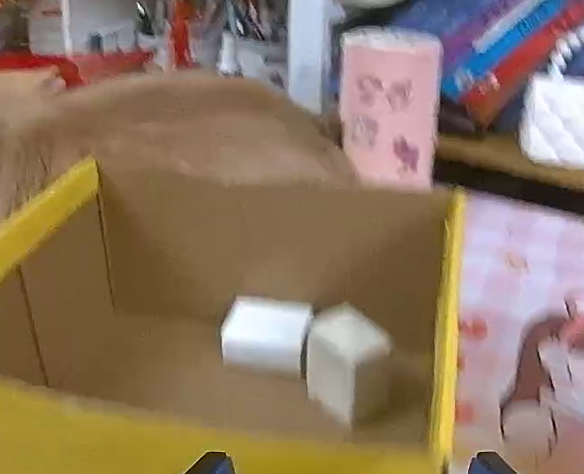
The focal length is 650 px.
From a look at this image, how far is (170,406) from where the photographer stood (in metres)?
0.375

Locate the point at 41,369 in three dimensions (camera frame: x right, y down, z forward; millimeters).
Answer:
(-151, 76, 369)

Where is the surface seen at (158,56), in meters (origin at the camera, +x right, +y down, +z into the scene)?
(-0.179, -0.243, 0.849)

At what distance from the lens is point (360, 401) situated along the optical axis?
1.156ft

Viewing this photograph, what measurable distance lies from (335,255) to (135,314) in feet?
0.508

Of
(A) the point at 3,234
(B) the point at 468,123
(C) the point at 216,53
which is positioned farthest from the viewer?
(C) the point at 216,53

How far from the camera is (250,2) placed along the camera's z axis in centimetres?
91.2

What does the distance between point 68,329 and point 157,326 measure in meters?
0.068

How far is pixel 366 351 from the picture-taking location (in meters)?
0.339

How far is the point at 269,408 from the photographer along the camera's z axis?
37.4cm

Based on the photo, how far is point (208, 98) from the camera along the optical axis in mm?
568

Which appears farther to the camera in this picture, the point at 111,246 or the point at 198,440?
the point at 111,246

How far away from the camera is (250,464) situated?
0.201 metres

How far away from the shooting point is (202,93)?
0.570 meters

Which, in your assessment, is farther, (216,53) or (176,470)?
(216,53)

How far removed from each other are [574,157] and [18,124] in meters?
0.519

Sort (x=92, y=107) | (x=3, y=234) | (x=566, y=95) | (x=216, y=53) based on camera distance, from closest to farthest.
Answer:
(x=3, y=234) < (x=92, y=107) < (x=566, y=95) < (x=216, y=53)

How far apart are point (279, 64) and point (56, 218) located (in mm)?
548

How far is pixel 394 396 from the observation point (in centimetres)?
37.8

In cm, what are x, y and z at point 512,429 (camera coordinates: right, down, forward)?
(12.8, 11.0, 35.6)

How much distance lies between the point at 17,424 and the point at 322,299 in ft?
0.751

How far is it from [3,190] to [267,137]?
8.87 inches

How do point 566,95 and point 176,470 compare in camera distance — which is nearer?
point 176,470
